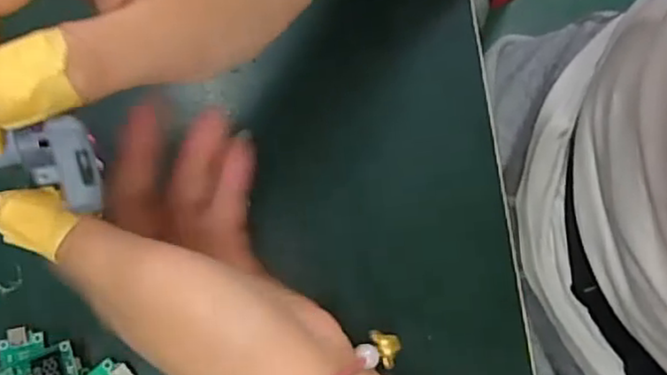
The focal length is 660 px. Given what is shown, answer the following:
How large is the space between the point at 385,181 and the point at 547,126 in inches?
6.04

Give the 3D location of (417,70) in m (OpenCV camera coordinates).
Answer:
(0.038, -0.053, 0.316)

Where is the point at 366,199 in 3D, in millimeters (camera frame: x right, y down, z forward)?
(15, 6, 311)

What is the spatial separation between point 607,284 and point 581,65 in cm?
15.1

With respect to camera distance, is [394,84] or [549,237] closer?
[394,84]

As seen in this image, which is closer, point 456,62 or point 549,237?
point 456,62

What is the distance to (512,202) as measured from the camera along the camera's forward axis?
42.2cm

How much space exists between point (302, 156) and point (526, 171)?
170 mm

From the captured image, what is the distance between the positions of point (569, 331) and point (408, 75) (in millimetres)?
187

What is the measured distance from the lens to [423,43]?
1.031ft

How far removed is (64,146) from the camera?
0.159 m

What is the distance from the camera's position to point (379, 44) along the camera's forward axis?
0.313 metres

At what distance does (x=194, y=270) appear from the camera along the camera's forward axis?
0.623ft

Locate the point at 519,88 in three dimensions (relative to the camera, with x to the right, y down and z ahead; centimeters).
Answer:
(12.7, -6.6, 46.8)

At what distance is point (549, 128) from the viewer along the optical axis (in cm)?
41.6

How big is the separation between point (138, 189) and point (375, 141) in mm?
115

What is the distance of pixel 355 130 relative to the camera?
0.315 meters

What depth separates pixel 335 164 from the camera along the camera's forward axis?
312 mm

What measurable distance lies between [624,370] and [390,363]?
212mm

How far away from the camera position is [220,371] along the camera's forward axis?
7.22 inches
